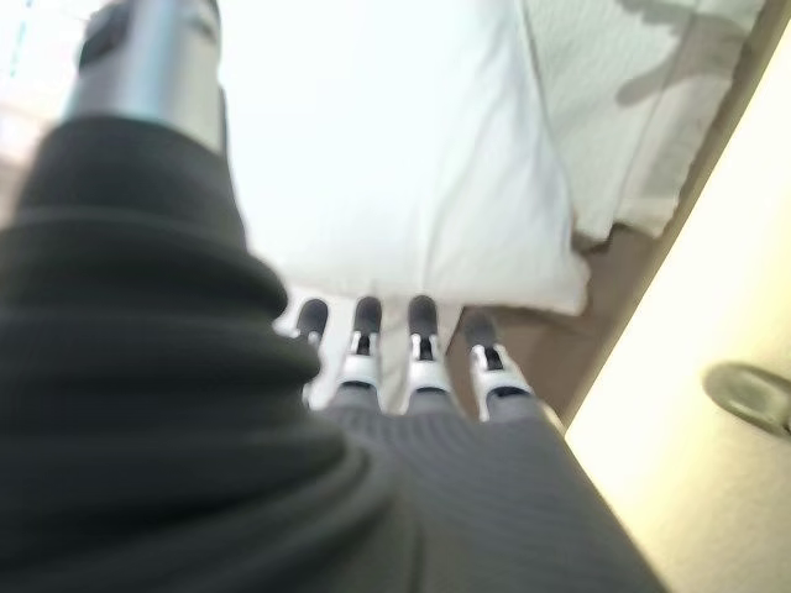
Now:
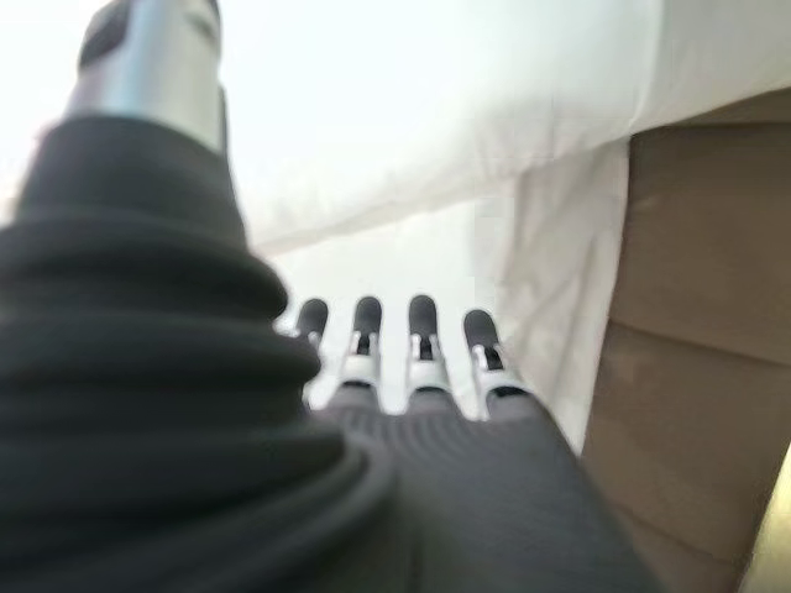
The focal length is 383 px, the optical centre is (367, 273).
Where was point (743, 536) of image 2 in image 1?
out of view
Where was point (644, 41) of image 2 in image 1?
[441, 268]
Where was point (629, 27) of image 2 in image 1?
[435, 257]
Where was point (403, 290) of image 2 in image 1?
hidden
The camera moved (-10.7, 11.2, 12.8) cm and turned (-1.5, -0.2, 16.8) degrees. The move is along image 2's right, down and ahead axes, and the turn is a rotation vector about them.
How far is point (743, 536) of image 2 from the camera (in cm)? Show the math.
In image 1: out of view, so can't triangulate
Depth by eye ≈ 32.5 cm
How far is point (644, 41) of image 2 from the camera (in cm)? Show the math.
In image 1: (441, 268)
Lens distortion: too large to triangulate
Depth by eye ≈ 25.2 cm
